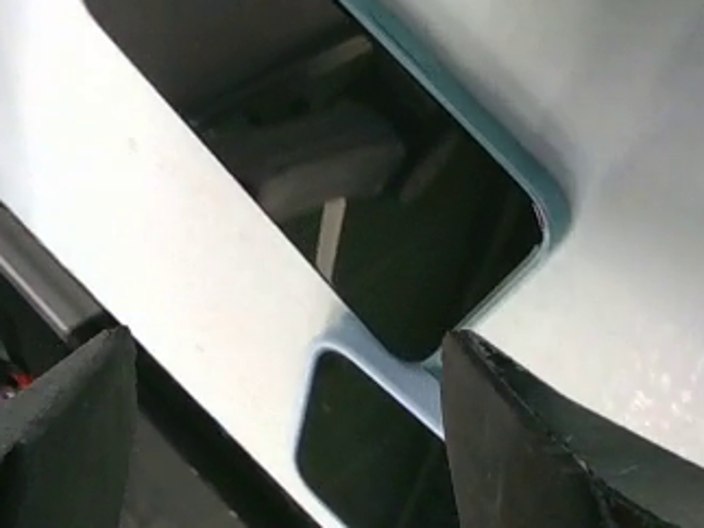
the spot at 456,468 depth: 136 mm.
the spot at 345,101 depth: 189 mm.
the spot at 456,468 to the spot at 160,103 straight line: 161 mm.
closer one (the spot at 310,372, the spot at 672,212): The spot at 672,212.
